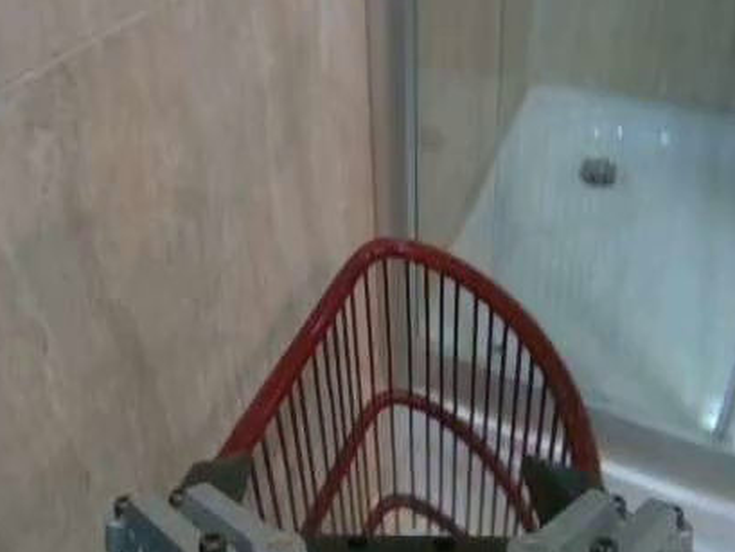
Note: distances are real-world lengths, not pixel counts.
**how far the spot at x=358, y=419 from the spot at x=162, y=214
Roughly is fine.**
about 24 cm

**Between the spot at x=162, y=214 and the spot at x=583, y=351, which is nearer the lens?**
the spot at x=162, y=214

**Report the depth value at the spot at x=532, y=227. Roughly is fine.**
about 55 cm

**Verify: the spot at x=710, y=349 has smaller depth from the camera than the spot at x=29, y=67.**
no

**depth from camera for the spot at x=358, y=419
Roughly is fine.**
about 50 cm

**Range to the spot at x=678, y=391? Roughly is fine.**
about 55 cm

